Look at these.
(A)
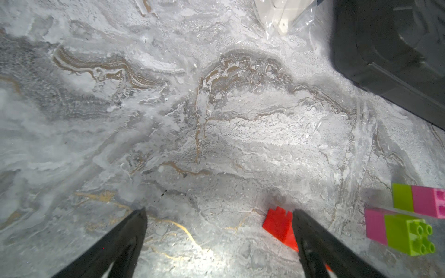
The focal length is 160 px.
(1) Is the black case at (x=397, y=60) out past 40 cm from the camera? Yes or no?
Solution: no
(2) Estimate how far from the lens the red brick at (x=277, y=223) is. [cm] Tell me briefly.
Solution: 14.2 cm or so.
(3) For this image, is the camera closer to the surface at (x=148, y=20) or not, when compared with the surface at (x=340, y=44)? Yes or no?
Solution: yes
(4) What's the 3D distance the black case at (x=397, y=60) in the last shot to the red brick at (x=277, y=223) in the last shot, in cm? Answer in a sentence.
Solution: I'd say 20.5 cm.
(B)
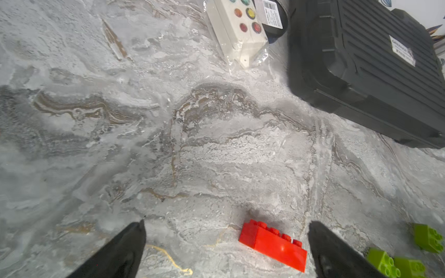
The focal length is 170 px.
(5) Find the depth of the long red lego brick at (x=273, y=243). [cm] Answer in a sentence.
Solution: It's roughly 17.2 cm from the lens.
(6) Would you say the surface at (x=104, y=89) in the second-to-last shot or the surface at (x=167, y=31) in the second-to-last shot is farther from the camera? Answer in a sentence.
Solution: The surface at (x=167, y=31) in the second-to-last shot is farther.
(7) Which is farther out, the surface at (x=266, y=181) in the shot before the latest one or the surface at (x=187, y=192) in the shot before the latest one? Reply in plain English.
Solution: The surface at (x=266, y=181) in the shot before the latest one, I'd say.
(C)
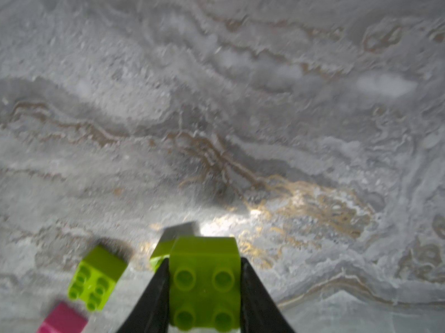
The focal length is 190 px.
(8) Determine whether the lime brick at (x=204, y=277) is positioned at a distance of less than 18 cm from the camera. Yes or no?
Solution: yes
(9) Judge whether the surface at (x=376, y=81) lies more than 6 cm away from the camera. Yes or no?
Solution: yes
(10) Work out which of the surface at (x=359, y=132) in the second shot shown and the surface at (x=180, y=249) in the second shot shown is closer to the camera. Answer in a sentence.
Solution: The surface at (x=180, y=249) in the second shot shown is closer.
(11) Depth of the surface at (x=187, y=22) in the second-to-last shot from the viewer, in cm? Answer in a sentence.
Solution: Its depth is about 24.0 cm.
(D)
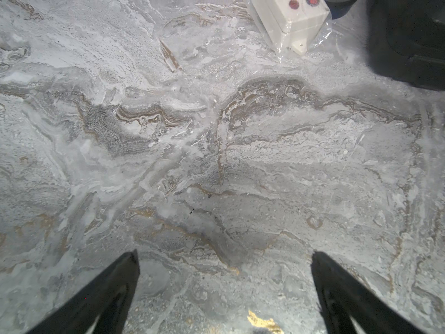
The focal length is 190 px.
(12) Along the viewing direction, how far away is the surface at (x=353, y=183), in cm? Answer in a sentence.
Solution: It's about 18.7 cm away.
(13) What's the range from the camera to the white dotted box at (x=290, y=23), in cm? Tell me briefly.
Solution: 19.2 cm or so.
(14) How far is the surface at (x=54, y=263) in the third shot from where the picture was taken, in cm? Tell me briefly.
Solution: Roughly 15.7 cm from the viewpoint.
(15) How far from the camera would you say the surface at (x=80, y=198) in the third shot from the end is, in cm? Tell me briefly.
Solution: 15.3 cm from the camera.
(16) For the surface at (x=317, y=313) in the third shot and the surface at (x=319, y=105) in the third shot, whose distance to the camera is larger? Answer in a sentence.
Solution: The surface at (x=317, y=313) in the third shot is the more distant one.
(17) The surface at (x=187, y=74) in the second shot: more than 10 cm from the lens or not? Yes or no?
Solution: yes
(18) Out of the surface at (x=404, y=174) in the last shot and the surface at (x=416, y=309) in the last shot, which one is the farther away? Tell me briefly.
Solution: The surface at (x=404, y=174) in the last shot.
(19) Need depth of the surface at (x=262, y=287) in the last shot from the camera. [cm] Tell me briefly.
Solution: Approximately 16.7 cm.
